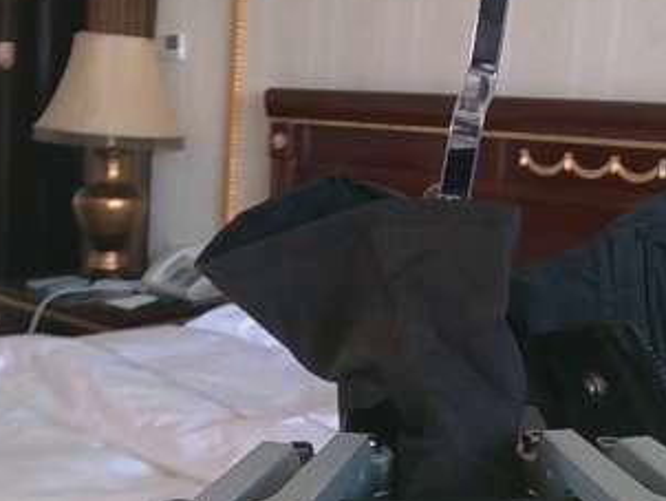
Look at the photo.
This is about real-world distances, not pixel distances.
<question>How distant is the spot at (38, 232) from the spot at (102, 144)?</question>
<answer>About 4.4 feet apart.</answer>
<question>How distant is the spot at (148, 340) from the spot at (287, 148)?</question>
<answer>About 2.9 feet apart.</answer>
<question>How distant is the spot at (100, 124) from the spot at (129, 354)?</question>
<answer>About 3.6 feet apart.</answer>
<question>please estimate depth for the spot at (129, 354)</question>
<answer>I'd say 5.4 feet.</answer>
<question>what is distance of the spot at (148, 340) to the camera</question>
<answer>Close to 5.8 feet.</answer>
<question>Report the depth value at the spot at (102, 144).</question>
<answer>8.6 feet.</answer>
<question>Which one is more in the foreground, the spot at (38, 232) or the spot at (100, 124)?</question>
<answer>It's the spot at (100, 124).</answer>
